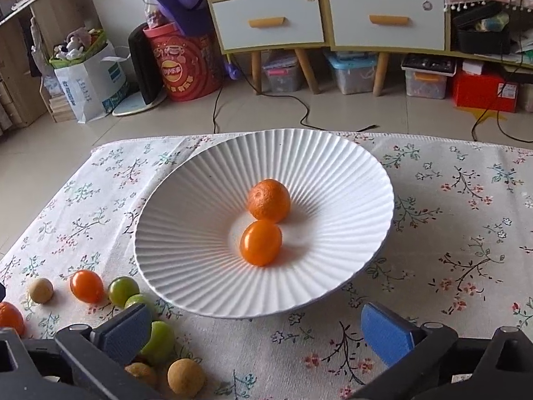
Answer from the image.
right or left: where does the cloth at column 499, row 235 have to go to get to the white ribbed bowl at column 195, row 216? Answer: Left.
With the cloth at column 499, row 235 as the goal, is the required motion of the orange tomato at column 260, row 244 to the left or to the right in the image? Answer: Right.
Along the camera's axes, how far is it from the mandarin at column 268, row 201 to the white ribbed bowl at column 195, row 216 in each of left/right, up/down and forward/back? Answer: Left: 65 mm, down: 12 mm and forward: 26 mm.
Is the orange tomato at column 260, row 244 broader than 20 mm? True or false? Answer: True.
